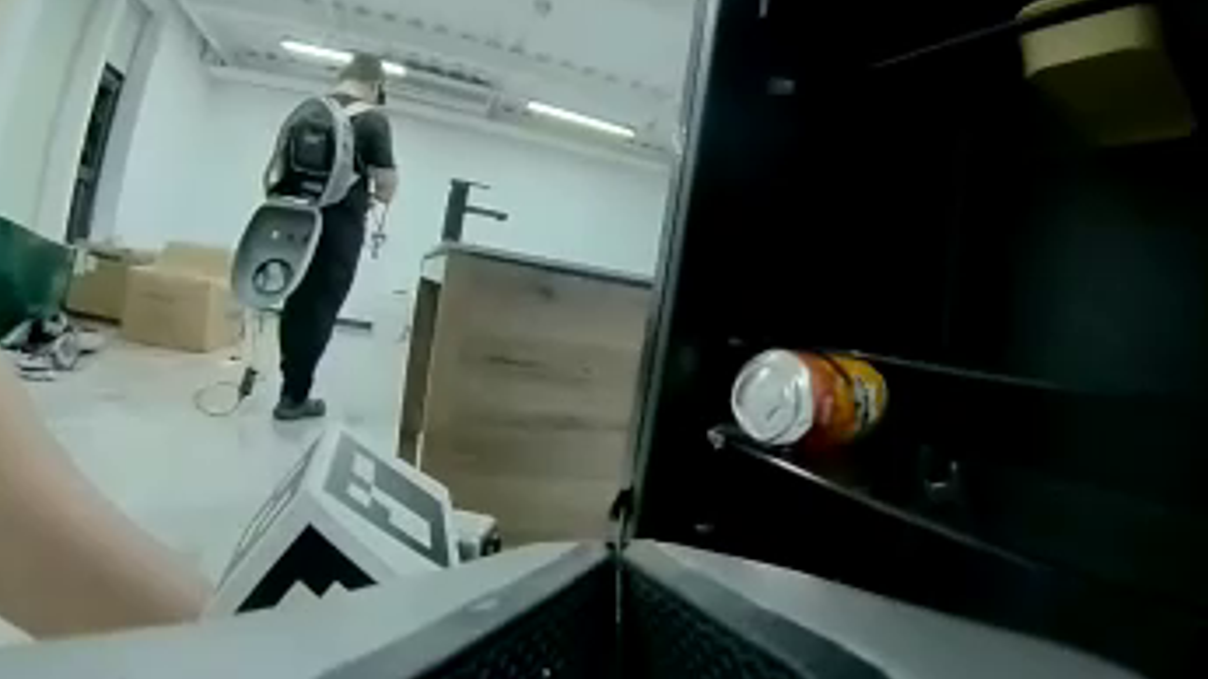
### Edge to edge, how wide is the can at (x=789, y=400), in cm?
Probably around 5.7 cm.

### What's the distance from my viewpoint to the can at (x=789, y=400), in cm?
It's 29.9 cm away.

